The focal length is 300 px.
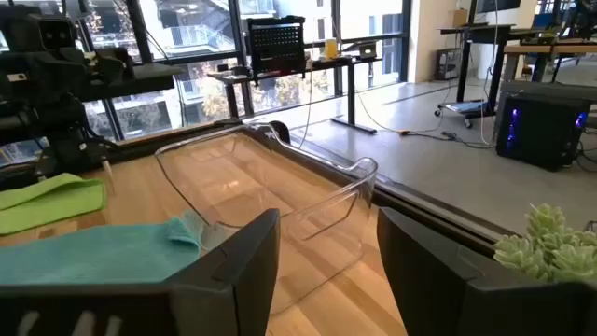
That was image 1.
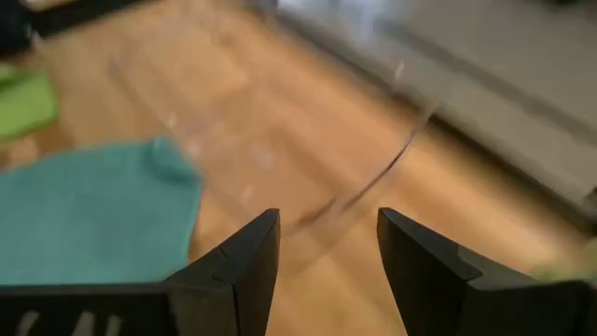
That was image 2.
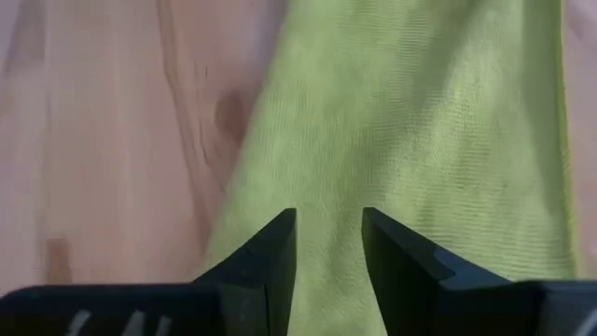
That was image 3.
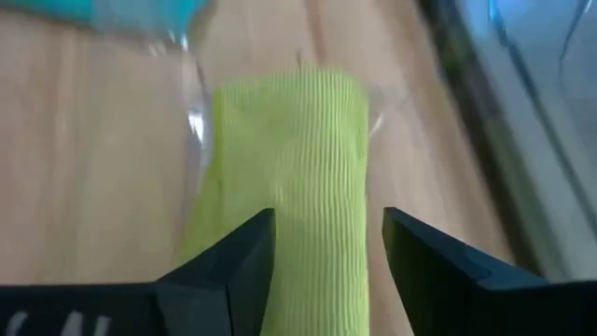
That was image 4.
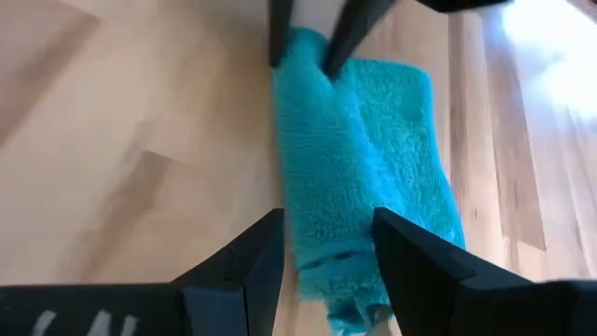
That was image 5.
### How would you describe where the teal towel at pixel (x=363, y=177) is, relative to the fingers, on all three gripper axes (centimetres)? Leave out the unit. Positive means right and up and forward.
1.6, 0.7, 2.4

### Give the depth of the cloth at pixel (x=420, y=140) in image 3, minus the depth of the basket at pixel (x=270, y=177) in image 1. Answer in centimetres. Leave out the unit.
-37.6

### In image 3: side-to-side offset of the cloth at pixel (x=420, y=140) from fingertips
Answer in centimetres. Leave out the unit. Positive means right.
4.7

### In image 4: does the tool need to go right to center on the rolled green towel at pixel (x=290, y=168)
No.

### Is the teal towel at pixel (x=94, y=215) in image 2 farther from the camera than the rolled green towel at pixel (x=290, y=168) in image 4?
Yes.

